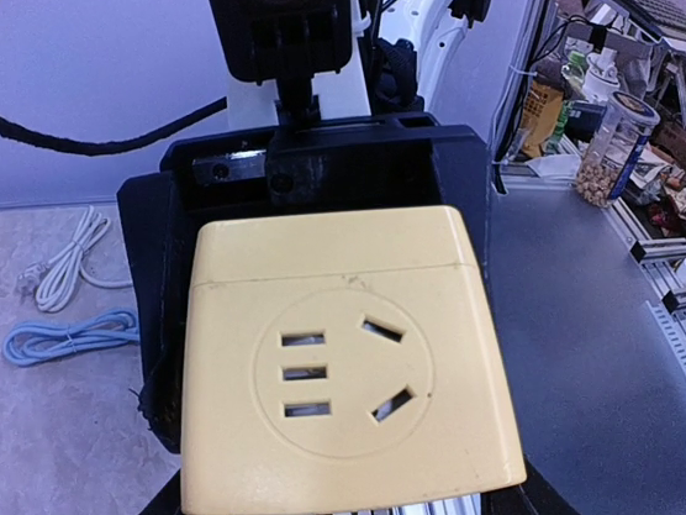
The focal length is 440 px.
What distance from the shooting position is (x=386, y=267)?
82mm

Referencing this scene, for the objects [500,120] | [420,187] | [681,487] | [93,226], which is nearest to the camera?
[420,187]

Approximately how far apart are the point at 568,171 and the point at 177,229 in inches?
33.90

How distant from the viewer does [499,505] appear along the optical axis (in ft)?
0.249

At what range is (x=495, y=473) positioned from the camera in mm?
62

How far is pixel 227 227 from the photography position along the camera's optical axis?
3.44 inches

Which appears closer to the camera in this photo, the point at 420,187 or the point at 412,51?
the point at 420,187

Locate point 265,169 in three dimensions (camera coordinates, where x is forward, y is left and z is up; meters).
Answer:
(0.128, 0.023, 0.026)

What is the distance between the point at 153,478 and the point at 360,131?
15.21 inches

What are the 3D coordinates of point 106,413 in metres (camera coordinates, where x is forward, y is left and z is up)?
(0.395, 0.249, -0.166)

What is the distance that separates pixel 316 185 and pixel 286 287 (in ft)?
0.191

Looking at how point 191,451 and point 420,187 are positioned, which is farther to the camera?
point 420,187

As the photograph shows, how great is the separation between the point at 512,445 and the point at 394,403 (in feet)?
0.071

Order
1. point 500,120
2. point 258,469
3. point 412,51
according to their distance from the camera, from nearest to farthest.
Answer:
point 258,469, point 412,51, point 500,120

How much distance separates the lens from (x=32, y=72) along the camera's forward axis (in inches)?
19.88

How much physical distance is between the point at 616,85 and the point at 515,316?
3.152ft

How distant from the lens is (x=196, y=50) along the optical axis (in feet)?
1.759

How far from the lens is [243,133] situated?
0.467ft

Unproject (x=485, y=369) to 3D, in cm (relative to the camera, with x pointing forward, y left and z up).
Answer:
(7.1, -2.4, -1.9)

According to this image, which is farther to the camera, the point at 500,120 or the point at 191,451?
the point at 500,120

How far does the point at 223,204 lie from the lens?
0.147 metres

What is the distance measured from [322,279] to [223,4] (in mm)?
70

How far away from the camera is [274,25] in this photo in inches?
3.84
